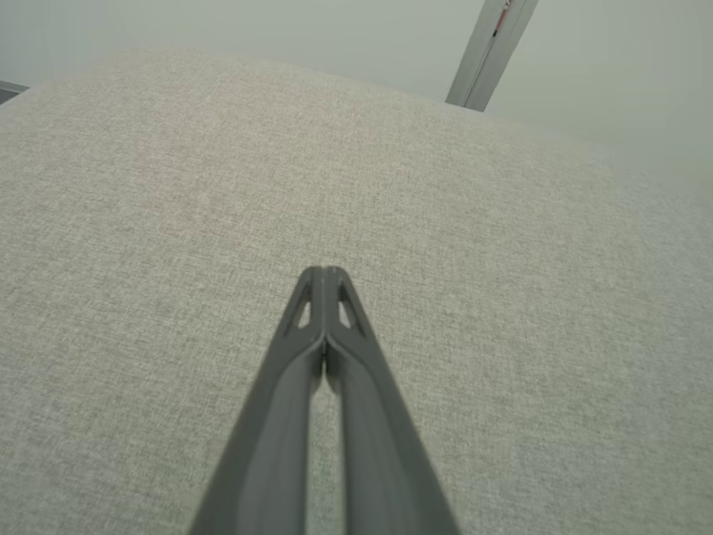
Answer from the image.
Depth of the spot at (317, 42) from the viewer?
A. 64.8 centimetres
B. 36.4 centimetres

A

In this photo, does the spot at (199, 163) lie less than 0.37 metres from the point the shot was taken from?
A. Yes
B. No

A

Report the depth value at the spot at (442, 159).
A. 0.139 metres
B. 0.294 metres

B

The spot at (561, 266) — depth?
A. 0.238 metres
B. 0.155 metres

A

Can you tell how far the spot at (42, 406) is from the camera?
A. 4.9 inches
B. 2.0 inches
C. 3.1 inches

A

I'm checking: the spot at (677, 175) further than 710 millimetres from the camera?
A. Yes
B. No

B

